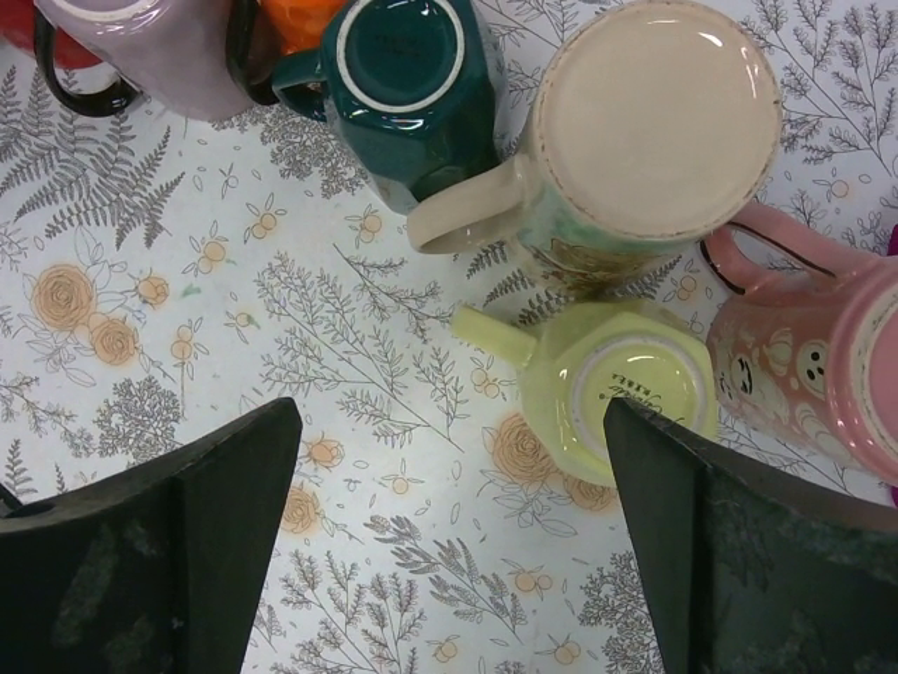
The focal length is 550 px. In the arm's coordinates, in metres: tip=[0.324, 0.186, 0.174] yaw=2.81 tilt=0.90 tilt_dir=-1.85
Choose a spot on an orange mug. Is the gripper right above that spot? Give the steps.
Orange mug: at (300, 21)
Where the gripper would land: (473, 385)
Offset right in the image ≈ -0.071 m
Offset up in the image ≈ 0.167 m
Image right, in the arm's axes = (cos(yaw), sin(yaw)) = (cos(2.81), sin(2.81)) = (-0.946, 0.326)
Image up, in the arm's axes = (-sin(yaw), cos(yaw)) = (-0.326, -0.946)
Move = offset right × image right + offset up × image up = -0.071 × (-0.946, 0.326) + 0.167 × (-0.326, -0.946) = (0.013, -0.181) m
New position = tip + move = (0.324, 0.186) + (0.013, -0.181) = (0.337, 0.005) m
Distance to move = √(0.013² + (-0.181)²) = 0.181 m
Lined up (within 0.02 m)? 0.181 ≥ 0.02, so no
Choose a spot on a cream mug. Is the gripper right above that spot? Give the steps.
Cream mug: at (650, 139)
Where the gripper would land: (473, 385)
Offset right in the image ≈ 0.061 m
Offset up in the image ≈ 0.080 m
Image right, in the arm's axes = (cos(yaw), sin(yaw)) = (cos(2.81), sin(2.81)) = (-0.946, 0.326)
Image up, in the arm's axes = (-sin(yaw), cos(yaw)) = (-0.326, -0.946)
Move = offset right × image right + offset up × image up = 0.061 × (-0.946, 0.326) + 0.080 × (-0.326, -0.946) = (-0.084, -0.056) m
New position = tip + move = (0.324, 0.186) + (-0.084, -0.056) = (0.240, 0.130) m
Distance to move = √((-0.084)² + (-0.056)²) = 0.101 m
Lined up (within 0.02 m)? 0.101 ≥ 0.02, so no
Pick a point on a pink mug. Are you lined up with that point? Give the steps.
Pink mug: at (803, 344)
Where the gripper would land: (473, 385)
Offset right in the image ≈ 0.129 m
Offset up in the image ≈ 0.019 m
Image right, in the arm's axes = (cos(yaw), sin(yaw)) = (cos(2.81), sin(2.81)) = (-0.946, 0.326)
Image up, in the arm's axes = (-sin(yaw), cos(yaw)) = (-0.326, -0.946)
Move = offset right × image right + offset up × image up = 0.129 × (-0.946, 0.326) + 0.019 × (-0.326, -0.946) = (-0.128, 0.024) m
New position = tip + move = (0.324, 0.186) + (-0.128, 0.024) = (0.196, 0.210) m
Distance to move = √((-0.128)² + 0.024²) = 0.130 m
Lined up (within 0.02 m)? 0.130 ≥ 0.02, so no
